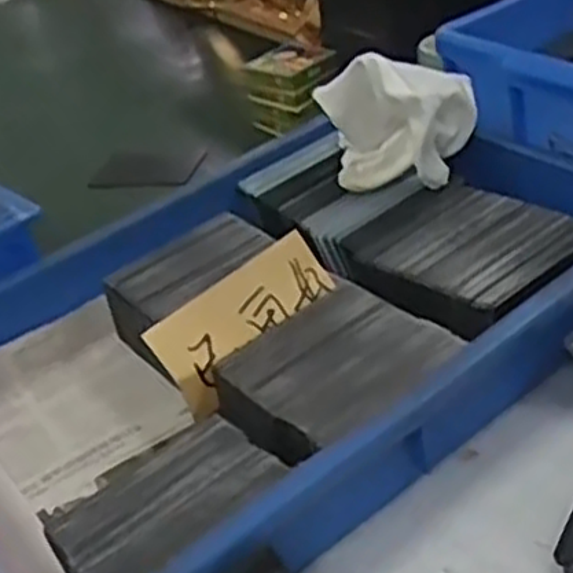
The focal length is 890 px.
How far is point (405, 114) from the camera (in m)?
0.476
